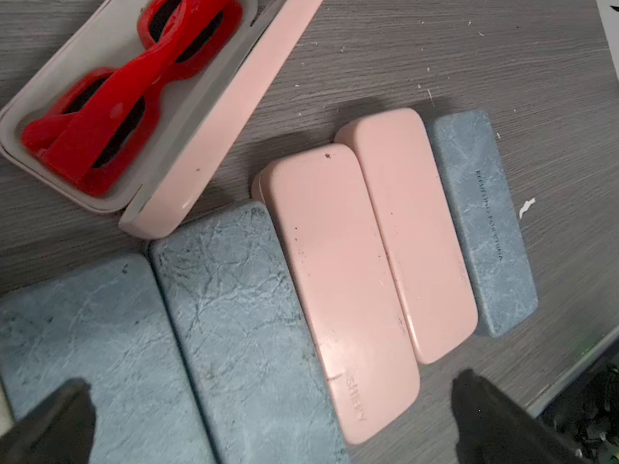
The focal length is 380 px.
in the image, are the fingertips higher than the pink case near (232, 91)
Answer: no
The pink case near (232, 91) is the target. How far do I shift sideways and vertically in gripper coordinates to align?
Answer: left: 1.4 cm, then up: 4.9 cm
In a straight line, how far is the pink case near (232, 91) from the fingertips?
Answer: 10.6 cm
